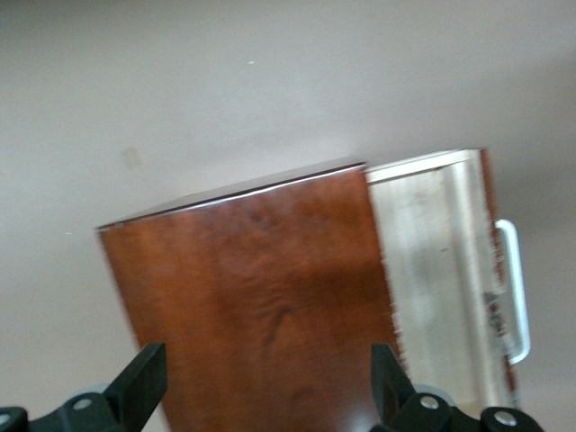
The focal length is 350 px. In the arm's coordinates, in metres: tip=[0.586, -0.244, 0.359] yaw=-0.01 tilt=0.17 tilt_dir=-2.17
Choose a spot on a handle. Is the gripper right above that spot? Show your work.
Handle: at (515, 270)
Where the gripper would land: (295, 250)
Gap right in the picture ≈ 0.234 m
Gap up in the picture ≈ -0.049 m
Picture right, in the arm's axes = (cos(yaw), sin(yaw)) = (cos(-0.01), sin(-0.01)) = (1.000, -0.010)
Picture up, in the arm's axes = (-sin(yaw), cos(yaw)) = (0.010, 1.000)
Move = gap right · picture right + gap up · picture up = 0.234 · (1.000, -0.010) + (-0.049) · (0.010, 1.000) = (0.234, -0.051) m
New position = tip + move = (0.586, -0.244) + (0.234, -0.051) = (0.820, -0.295) m
Length of the move = √(0.234² + (-0.051)²) = 0.239 m
Lined up (within 0.02 m)? 0.239 ≥ 0.02, so no
